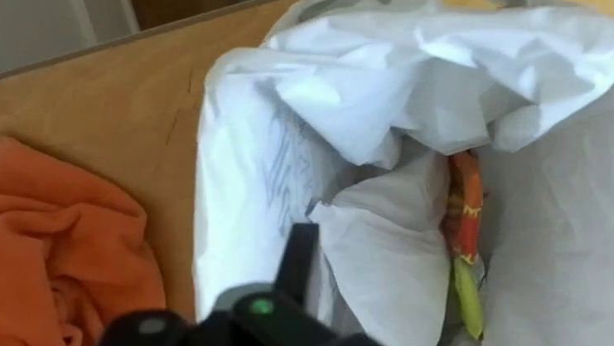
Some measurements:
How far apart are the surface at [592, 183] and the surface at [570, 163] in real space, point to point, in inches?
0.8 in.
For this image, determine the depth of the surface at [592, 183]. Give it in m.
0.313 m.
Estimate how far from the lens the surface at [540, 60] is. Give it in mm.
200 mm.
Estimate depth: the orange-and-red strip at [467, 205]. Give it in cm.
37.2 cm.
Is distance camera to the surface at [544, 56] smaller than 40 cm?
Yep.
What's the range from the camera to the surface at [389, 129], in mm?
328 mm.
